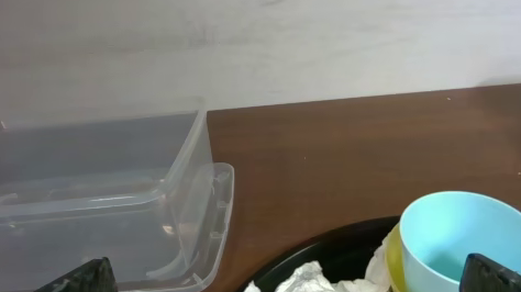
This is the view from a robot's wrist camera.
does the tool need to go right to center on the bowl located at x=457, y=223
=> yes
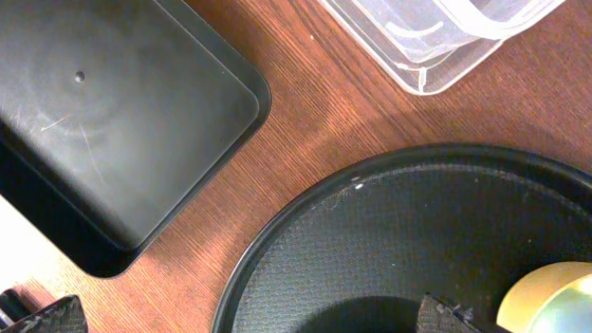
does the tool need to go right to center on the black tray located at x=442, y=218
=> yes
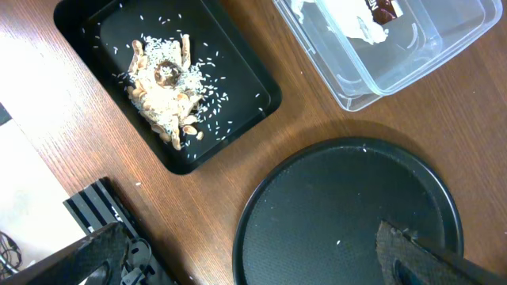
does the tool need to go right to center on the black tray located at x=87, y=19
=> no
